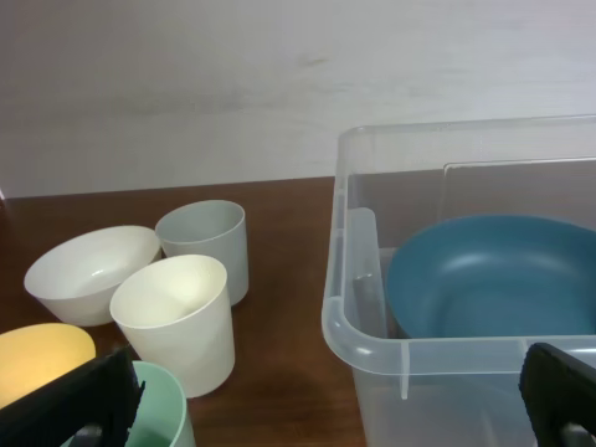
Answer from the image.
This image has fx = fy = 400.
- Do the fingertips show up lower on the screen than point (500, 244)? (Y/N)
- Y
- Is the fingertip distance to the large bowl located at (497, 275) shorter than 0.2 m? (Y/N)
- N
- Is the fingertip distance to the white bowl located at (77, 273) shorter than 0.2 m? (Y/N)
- N
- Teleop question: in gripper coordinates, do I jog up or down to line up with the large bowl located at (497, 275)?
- down
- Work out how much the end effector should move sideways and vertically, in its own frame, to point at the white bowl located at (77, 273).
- left: 0.261 m, down: 0.152 m
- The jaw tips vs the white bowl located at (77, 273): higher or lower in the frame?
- lower
